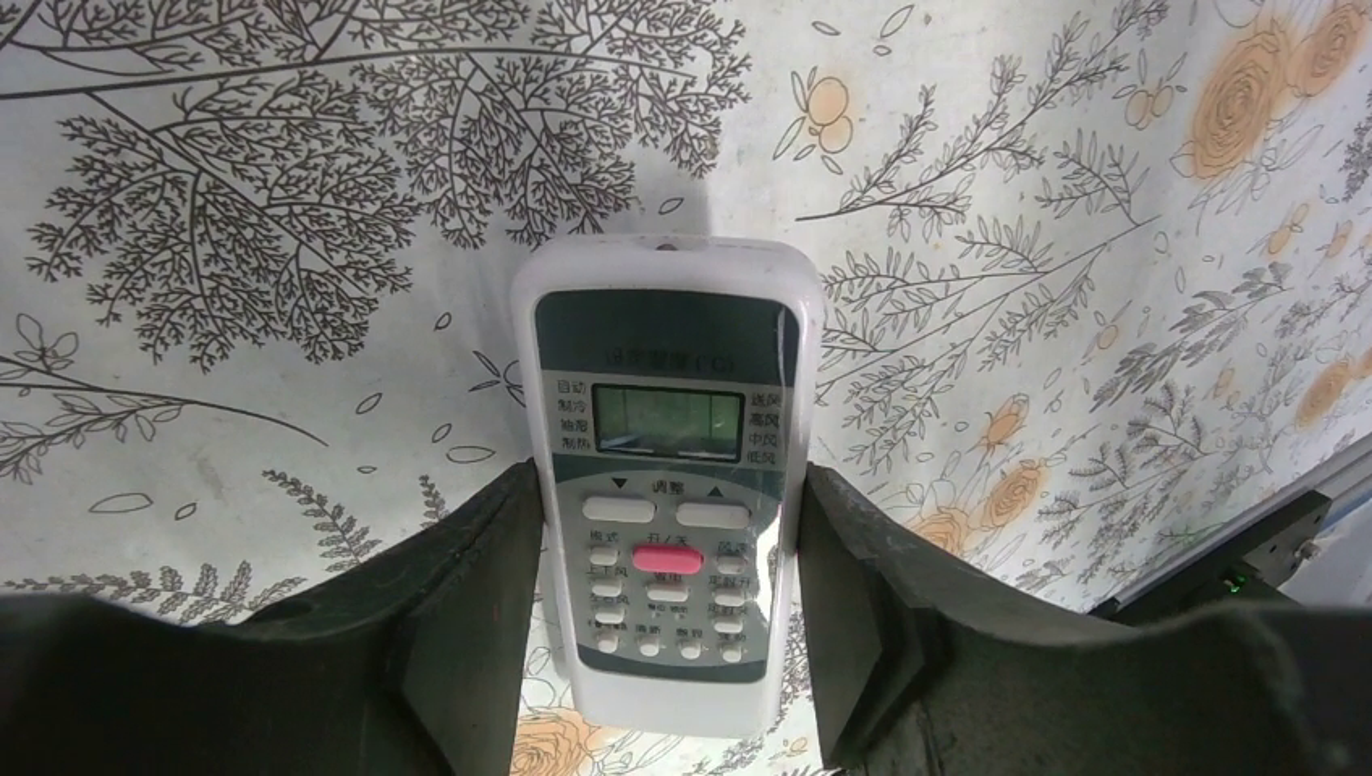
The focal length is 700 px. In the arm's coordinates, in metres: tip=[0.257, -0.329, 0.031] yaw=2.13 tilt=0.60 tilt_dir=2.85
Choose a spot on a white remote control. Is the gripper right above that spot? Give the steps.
White remote control: pixel (664, 322)
Going straight down, the gripper lands at: (679, 482)
Gap right in the picture ≈ -0.009 m
Gap up in the picture ≈ 0.042 m
Picture right, in the arm's axes = (cos(yaw), sin(yaw)) = (cos(2.13), sin(2.13)) = (-0.531, 0.848)
Picture up, in the arm's axes = (-sin(yaw), cos(yaw)) = (-0.848, -0.531)
Move = gap right × picture right + gap up × picture up = -0.009 × (-0.531, 0.848) + 0.042 × (-0.848, -0.531) = (-0.031, -0.030) m
Goal = tip + move = (0.257, -0.329) + (-0.031, -0.030) = (0.226, -0.359) m
Length of the move = √((-0.031)² + (-0.030)²) = 0.043 m
Lined up (within 0.02 m)? 0.043 ≥ 0.02, so no
